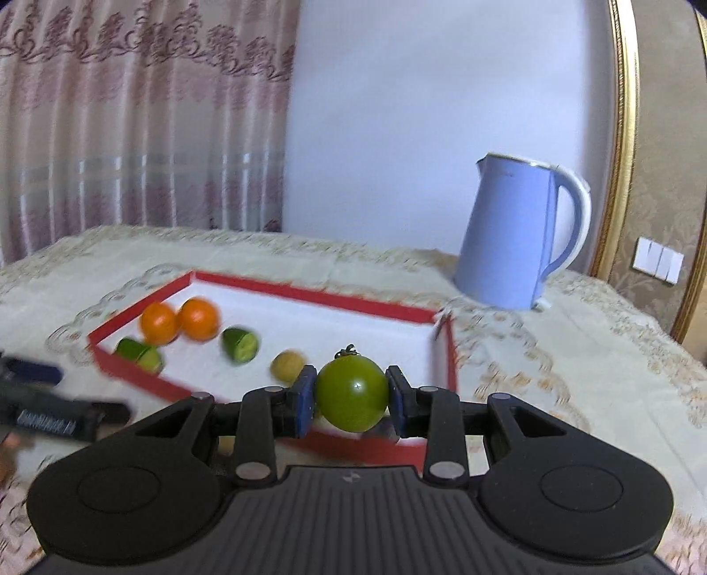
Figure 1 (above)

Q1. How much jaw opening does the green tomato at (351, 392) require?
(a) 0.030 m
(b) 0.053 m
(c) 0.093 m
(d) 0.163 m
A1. (a)

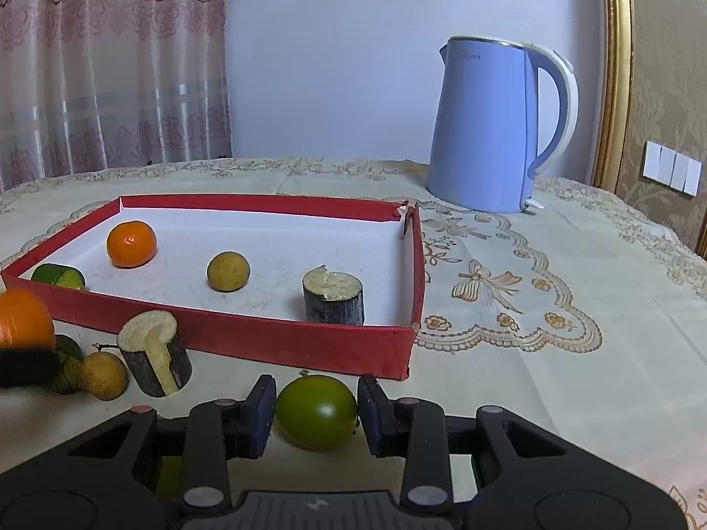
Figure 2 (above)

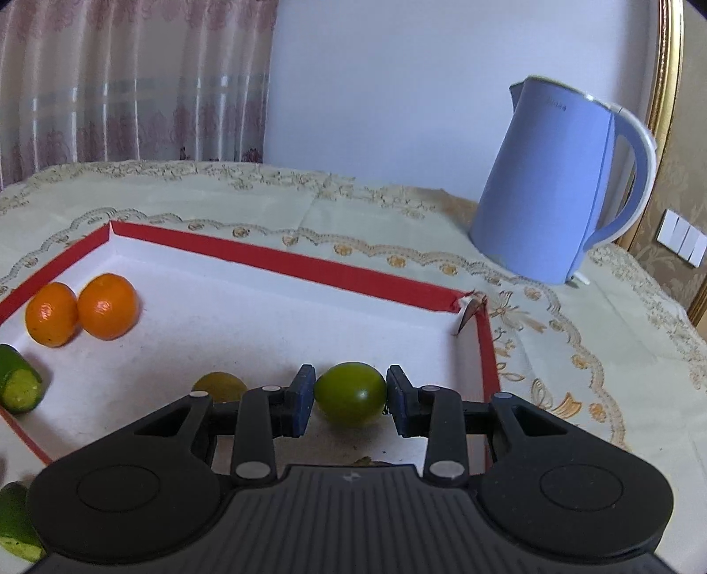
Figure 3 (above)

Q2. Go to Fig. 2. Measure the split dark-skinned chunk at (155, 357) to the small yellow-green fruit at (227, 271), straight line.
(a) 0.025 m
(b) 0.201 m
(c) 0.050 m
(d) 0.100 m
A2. (d)

